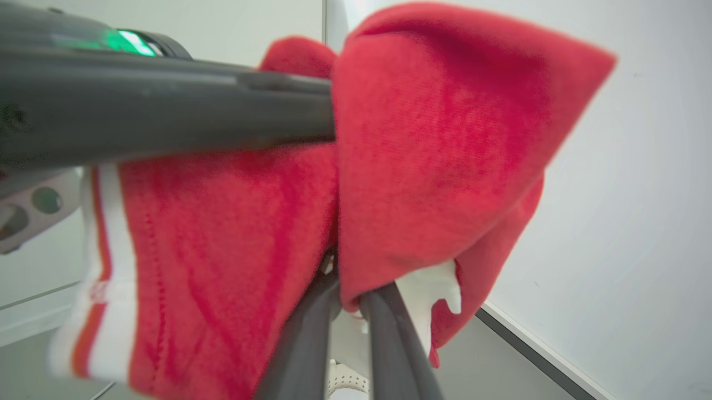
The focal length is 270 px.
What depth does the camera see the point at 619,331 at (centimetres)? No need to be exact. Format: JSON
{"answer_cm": 41}
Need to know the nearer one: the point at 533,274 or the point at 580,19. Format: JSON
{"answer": "point at 580,19"}
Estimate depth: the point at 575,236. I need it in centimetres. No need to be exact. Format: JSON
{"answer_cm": 44}
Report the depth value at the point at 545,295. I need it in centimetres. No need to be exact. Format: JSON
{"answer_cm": 49}
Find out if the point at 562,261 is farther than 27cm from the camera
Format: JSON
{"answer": true}
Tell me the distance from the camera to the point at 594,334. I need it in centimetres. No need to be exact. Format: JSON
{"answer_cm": 43}
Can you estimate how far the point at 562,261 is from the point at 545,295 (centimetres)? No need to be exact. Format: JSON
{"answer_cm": 7}
